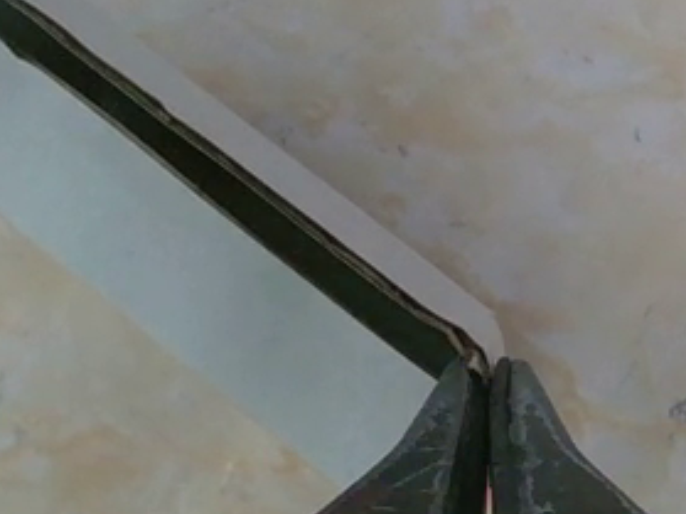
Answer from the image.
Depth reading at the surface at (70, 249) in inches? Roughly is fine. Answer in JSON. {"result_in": 7}
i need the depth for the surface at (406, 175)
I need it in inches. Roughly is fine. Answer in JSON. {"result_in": 10}
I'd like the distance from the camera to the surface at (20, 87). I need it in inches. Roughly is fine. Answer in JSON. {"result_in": 7}
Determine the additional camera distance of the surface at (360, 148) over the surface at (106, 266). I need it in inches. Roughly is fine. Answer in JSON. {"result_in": 3}
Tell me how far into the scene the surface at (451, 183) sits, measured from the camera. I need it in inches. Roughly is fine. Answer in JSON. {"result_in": 10}
